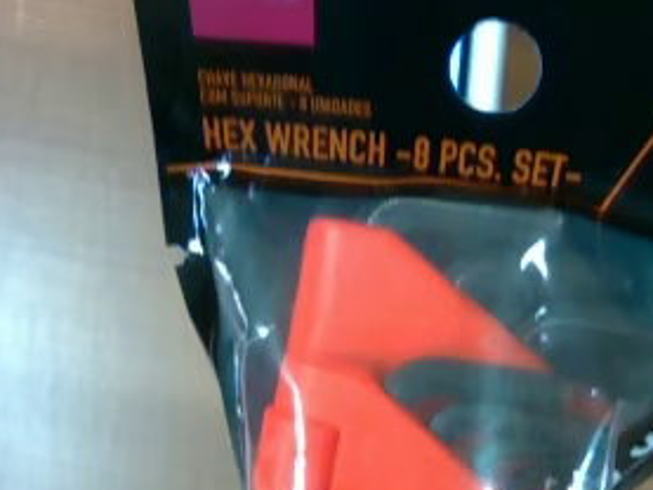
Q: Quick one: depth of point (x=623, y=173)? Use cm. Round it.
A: The camera is 9 centimeters from point (x=623, y=173).
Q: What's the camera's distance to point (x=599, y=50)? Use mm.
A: I'd estimate 82 millimeters.
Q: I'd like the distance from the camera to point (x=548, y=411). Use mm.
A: Close to 81 millimeters.
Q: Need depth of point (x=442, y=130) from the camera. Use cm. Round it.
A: Estimated at 9 centimeters.
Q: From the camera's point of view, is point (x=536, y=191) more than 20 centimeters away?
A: No
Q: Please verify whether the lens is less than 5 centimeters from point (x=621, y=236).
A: No
